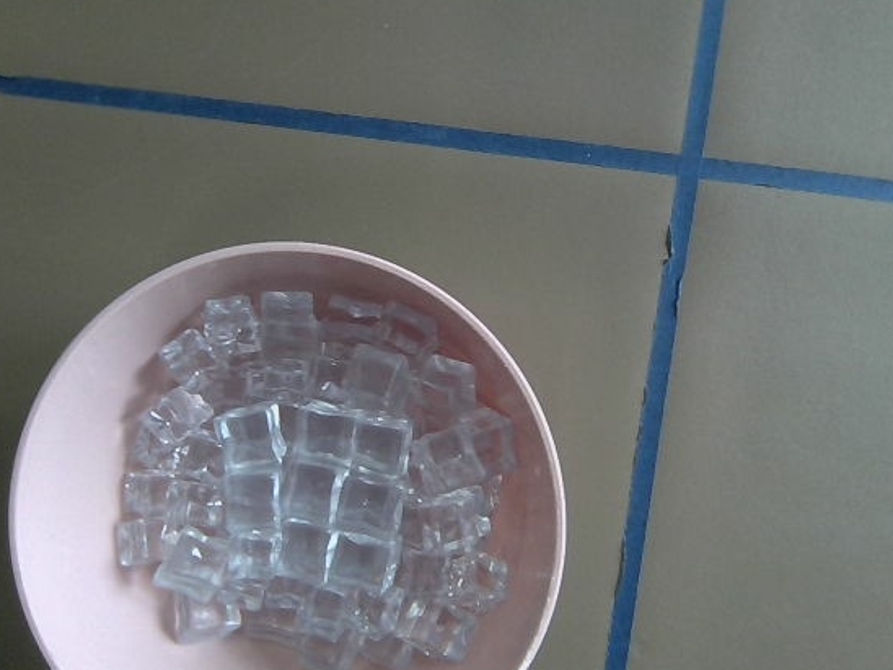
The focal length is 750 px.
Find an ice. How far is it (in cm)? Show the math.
Location: (211, 620)
Edges: (175, 619), (240, 619)
Size in pixels = 240 - 175 = 65 px
Physical size ~ 2.7 cm
Distance = focal length * physical size / size in pixels = 750 * 2.7 / 65 = 31.2 cm
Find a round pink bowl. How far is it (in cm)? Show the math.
Location: (92, 612)
Edges: (12, 488), (561, 488)
Size in pixels = 561 - 12 = 549 px
Physical size ~ 20.0 cm
Distance = focal length * physical size / size in pixels = 750 * 20.0 / 549 = 27.3 cm
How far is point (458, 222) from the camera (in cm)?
36.2
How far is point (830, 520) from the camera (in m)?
0.35
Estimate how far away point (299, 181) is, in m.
0.37
